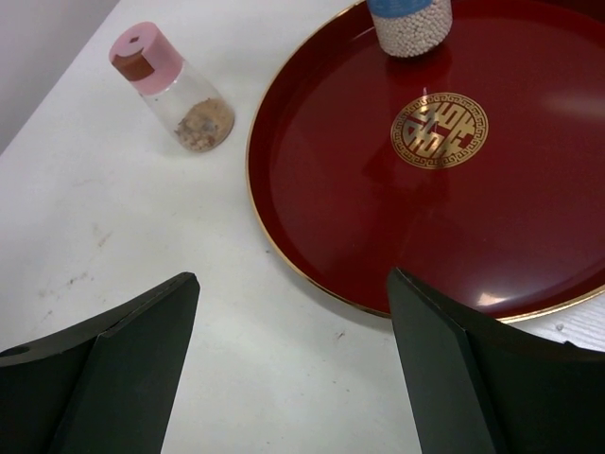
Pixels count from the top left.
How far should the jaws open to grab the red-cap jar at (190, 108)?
50 millimetres

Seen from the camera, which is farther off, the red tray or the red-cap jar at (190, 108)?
the red-cap jar

